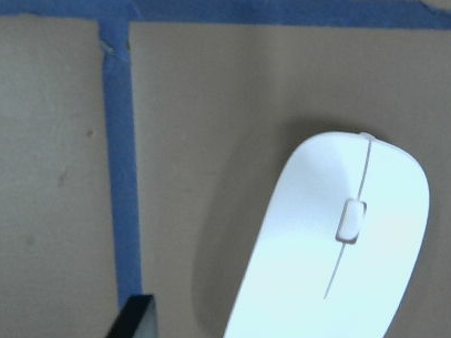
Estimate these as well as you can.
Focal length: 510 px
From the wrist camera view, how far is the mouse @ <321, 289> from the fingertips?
26 millimeters
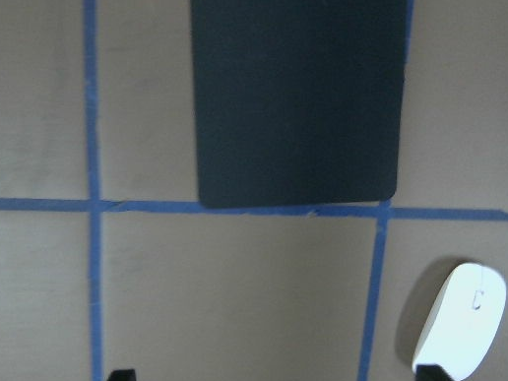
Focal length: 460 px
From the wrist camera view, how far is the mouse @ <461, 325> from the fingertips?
271 millimeters
